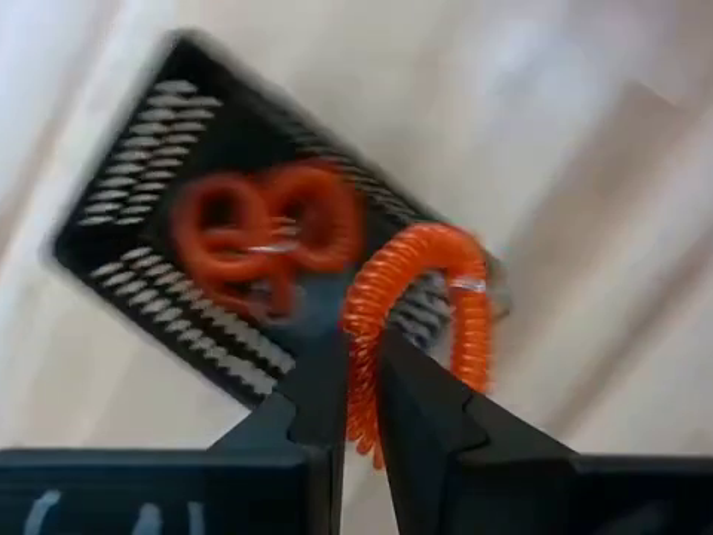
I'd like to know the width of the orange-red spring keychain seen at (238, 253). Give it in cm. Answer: 8.5 cm
